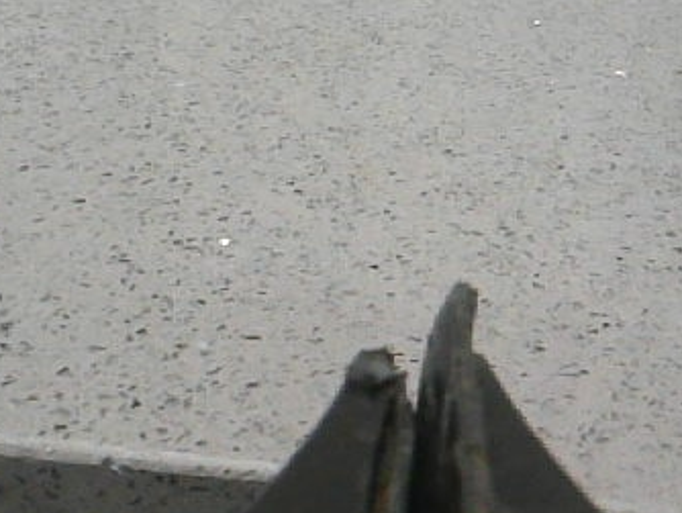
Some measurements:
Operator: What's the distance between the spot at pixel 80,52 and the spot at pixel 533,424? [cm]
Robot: 20.3 cm
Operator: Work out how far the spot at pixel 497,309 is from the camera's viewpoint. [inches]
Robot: 9.2 in
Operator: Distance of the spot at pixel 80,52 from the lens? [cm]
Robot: 33.0 cm
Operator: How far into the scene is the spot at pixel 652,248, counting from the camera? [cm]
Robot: 26.0 cm
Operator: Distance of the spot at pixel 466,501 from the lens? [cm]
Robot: 8.5 cm
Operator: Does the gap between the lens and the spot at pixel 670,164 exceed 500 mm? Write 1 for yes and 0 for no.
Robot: 0
